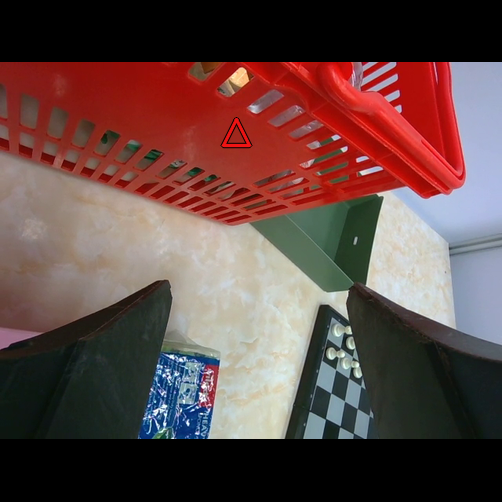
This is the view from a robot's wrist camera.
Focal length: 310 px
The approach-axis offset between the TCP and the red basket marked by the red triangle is 0.089 m.
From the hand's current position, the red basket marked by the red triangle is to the left.
